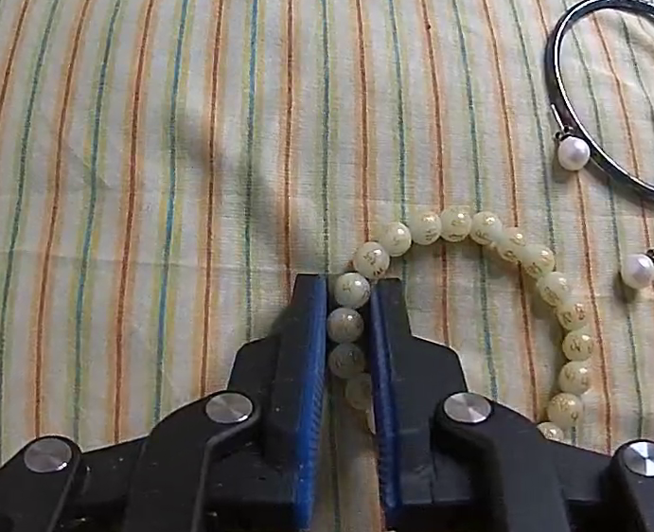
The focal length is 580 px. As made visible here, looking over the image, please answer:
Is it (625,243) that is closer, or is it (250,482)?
(250,482)

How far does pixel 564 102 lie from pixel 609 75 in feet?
0.068

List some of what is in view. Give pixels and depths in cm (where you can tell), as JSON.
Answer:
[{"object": "striped cloth", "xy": [56, 116], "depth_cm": 12.6}, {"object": "cream bead bracelet", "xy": [517, 256]}]

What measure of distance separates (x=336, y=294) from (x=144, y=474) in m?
0.062

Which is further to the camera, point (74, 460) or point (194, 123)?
point (194, 123)

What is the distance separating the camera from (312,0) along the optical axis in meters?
0.140

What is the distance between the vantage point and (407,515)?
0.240ft

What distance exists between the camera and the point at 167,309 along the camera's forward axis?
0.121 metres

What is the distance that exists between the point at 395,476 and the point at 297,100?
0.089 metres

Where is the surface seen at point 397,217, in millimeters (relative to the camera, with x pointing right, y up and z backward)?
(16, 11, -130)

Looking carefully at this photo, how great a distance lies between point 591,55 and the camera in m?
0.145

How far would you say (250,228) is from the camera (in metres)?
0.126

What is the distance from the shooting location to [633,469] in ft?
0.219

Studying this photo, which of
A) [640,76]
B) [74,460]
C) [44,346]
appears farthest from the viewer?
[640,76]

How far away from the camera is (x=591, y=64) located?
0.144 meters

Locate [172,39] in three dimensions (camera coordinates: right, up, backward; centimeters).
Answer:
(-3.9, 5.5, -13.3)

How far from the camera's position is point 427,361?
0.319ft

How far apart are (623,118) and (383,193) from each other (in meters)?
0.072
